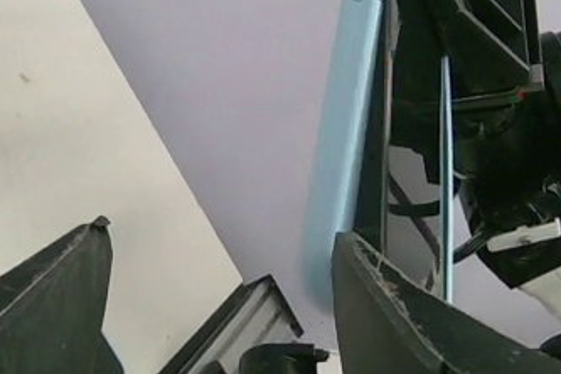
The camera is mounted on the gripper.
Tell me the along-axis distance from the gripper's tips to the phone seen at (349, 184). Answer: approx. 2.2 cm
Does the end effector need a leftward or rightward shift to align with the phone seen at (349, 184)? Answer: right
